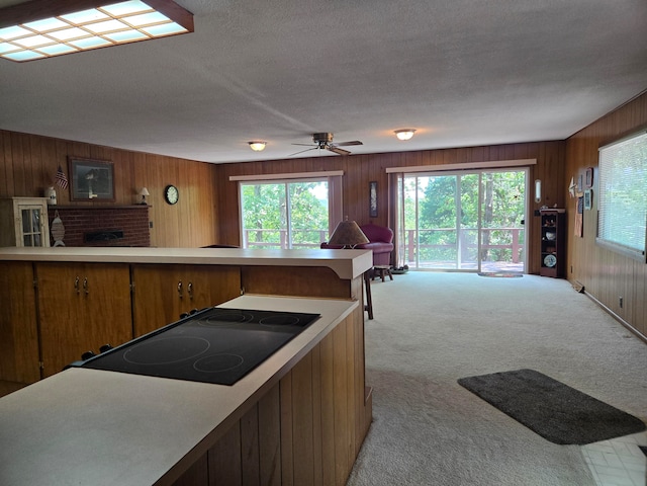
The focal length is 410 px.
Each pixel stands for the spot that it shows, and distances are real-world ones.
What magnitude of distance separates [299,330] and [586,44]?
2.63 metres

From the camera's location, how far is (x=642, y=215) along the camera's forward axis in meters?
3.72

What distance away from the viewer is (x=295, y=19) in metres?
2.17

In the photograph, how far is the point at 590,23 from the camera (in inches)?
90.4

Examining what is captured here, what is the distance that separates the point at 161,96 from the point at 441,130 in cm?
369

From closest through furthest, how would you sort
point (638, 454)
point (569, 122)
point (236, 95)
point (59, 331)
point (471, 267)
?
1. point (638, 454)
2. point (59, 331)
3. point (236, 95)
4. point (569, 122)
5. point (471, 267)

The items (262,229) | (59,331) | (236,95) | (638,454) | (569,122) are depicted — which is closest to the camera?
(638,454)

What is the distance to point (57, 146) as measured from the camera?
221 inches

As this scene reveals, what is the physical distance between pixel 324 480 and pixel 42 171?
18.6ft

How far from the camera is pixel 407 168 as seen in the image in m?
7.81

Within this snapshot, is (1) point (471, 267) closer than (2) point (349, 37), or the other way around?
(2) point (349, 37)

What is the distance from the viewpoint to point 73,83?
3.18 meters

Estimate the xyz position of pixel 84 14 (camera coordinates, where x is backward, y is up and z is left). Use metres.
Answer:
(-1.90, 1.07, 1.12)

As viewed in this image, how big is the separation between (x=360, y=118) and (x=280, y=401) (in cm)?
400

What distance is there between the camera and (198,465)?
3.05 feet

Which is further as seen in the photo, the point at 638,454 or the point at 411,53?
the point at 411,53

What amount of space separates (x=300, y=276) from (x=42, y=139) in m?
5.21

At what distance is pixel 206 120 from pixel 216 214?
16.1 feet

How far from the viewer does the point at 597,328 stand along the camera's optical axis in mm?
4105

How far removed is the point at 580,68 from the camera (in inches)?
122

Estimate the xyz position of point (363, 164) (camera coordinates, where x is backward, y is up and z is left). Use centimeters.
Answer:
(-819, 158, -81)

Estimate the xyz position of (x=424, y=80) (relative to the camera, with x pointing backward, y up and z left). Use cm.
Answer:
(-329, 132, -82)

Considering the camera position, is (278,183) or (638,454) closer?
(638,454)
